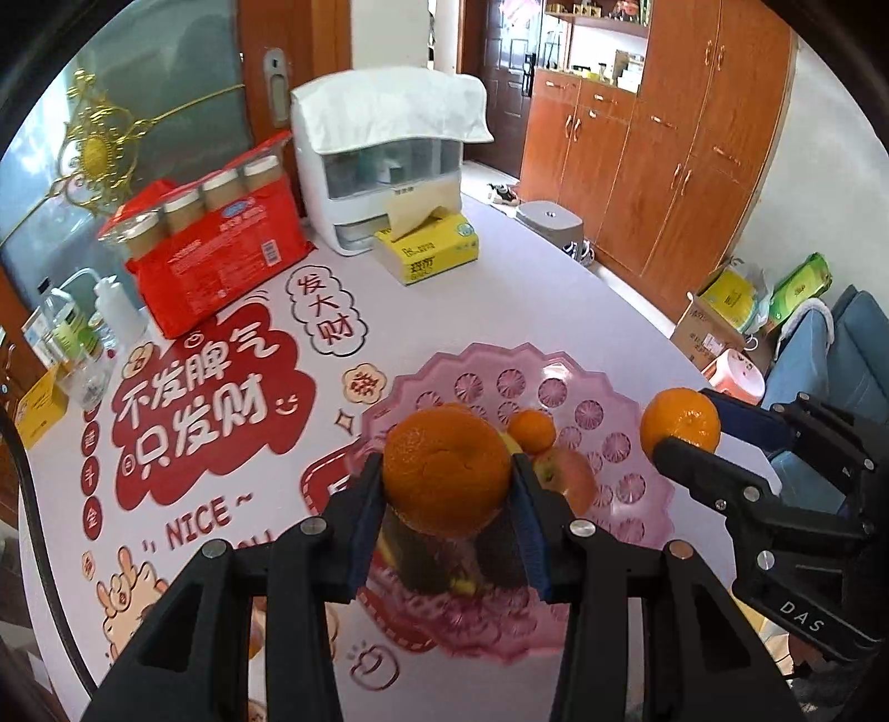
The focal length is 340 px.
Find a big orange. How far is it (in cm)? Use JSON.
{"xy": [445, 460], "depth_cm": 9.7}
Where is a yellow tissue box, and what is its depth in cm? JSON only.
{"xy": [443, 244], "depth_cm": 46.6}
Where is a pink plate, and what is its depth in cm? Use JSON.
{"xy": [501, 625], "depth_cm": 19.7}
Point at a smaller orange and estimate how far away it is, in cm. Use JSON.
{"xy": [683, 415], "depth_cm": 11.5}
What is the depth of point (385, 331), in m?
0.43
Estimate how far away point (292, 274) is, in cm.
50.3
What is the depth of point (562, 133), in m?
1.52
